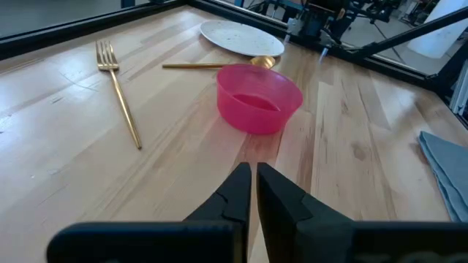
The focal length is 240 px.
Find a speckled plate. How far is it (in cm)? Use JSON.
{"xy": [236, 36], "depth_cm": 58.9}
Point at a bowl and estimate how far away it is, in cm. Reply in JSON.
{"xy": [259, 95], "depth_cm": 37.9}
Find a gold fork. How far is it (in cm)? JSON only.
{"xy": [107, 65], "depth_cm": 34.5}
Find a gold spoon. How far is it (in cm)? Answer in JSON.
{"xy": [260, 59], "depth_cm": 46.8}
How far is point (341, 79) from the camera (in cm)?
53.8
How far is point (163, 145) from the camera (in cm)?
25.8
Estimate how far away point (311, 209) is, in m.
0.064
